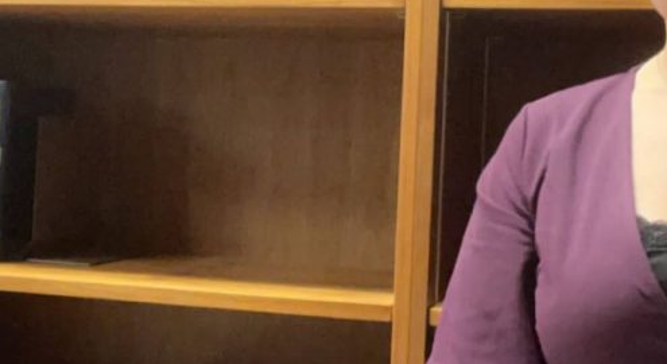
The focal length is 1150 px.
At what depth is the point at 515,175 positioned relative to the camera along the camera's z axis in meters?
1.04

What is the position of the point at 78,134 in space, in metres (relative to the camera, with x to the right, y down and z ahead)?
(-0.37, -0.07, 1.66)

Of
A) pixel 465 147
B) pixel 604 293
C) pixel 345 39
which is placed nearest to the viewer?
pixel 604 293

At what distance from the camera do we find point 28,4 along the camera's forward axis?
1334 mm

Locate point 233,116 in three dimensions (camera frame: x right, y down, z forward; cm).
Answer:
(-14, -9, 161)

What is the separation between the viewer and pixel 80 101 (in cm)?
167

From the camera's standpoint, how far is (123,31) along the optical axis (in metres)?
1.64

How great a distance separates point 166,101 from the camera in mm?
1638

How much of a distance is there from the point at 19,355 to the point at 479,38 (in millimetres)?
835

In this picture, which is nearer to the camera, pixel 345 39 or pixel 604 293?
pixel 604 293

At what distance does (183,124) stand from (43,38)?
25cm

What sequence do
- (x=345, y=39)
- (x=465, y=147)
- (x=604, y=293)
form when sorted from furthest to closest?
1. (x=345, y=39)
2. (x=465, y=147)
3. (x=604, y=293)

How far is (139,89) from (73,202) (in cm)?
19

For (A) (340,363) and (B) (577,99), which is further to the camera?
(A) (340,363)

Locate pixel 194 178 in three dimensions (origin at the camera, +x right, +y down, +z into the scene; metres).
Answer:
(-0.20, -0.01, 1.63)

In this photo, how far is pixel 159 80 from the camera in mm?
1641

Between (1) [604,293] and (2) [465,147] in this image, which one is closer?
(1) [604,293]

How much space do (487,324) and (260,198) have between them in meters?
0.64

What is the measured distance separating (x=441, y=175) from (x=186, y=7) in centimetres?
35

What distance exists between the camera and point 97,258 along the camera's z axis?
149 cm

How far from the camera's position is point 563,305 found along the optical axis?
95 cm

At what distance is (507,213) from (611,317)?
5.9 inches

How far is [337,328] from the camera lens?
1572 millimetres
